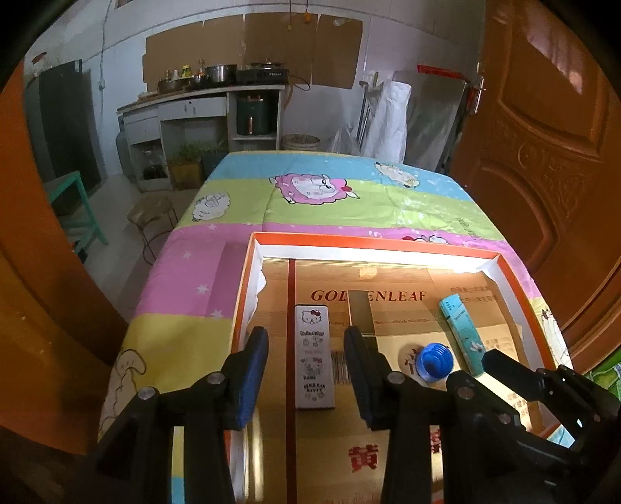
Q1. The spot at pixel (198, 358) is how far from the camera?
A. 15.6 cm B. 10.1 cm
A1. A

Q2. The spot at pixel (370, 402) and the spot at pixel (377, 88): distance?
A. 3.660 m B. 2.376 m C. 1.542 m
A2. C

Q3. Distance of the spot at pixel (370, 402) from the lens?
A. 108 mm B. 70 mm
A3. B

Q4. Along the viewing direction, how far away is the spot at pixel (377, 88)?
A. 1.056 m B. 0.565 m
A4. A

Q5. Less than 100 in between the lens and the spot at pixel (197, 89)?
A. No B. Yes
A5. B

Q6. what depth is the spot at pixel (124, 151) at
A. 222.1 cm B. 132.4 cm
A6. B

